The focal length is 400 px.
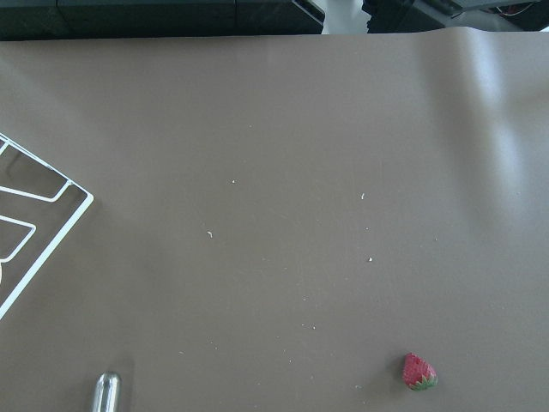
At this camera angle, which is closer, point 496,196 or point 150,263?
point 150,263

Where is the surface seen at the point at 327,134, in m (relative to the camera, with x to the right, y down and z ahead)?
(0.061, -0.086, 0.462)

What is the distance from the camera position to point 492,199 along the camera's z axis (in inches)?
18.43

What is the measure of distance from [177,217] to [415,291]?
0.894 ft

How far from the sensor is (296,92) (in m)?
0.47

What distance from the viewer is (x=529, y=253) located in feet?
1.51

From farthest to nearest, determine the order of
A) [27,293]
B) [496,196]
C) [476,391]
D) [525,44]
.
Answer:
[525,44], [496,196], [476,391], [27,293]

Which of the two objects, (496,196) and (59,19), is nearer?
(59,19)

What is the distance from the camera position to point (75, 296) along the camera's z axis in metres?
0.40

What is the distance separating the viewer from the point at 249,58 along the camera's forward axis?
0.47m

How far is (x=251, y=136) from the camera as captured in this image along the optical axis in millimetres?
453

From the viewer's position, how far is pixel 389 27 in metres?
0.55

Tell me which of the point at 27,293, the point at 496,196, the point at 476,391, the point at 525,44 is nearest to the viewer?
the point at 27,293

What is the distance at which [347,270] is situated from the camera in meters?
0.44

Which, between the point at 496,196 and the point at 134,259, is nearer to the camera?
the point at 134,259

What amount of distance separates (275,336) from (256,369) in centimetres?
3.8

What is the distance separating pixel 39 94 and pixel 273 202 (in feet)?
0.93

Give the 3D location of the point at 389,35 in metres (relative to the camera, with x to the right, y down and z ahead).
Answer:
(0.141, -0.214, 0.493)

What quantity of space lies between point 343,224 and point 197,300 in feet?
0.58

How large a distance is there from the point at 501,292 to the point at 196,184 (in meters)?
0.36

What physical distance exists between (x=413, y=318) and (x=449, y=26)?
0.36 meters

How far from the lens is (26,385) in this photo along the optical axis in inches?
15.14

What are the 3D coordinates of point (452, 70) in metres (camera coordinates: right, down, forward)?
(0.219, -0.170, 0.492)
